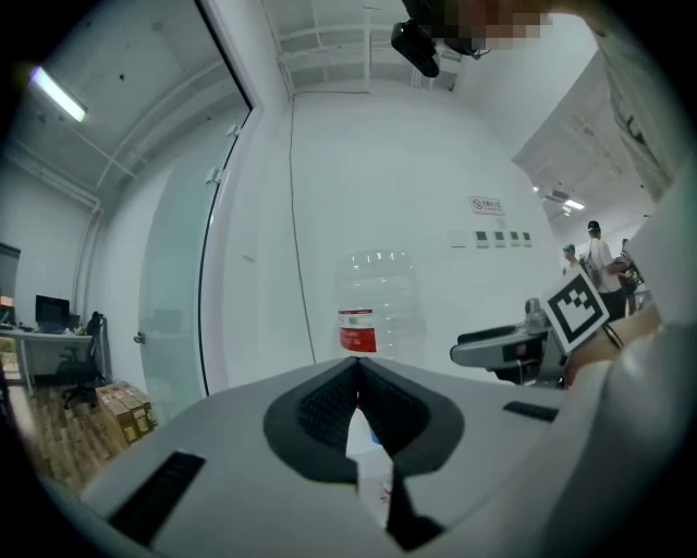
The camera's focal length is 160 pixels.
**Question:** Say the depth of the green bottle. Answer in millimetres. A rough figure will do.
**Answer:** No green bottle visible.

**Question:** Find a bottle and give the pixel.
**Answer:** (x=378, y=314)

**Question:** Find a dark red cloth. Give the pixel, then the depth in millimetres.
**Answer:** Not found.

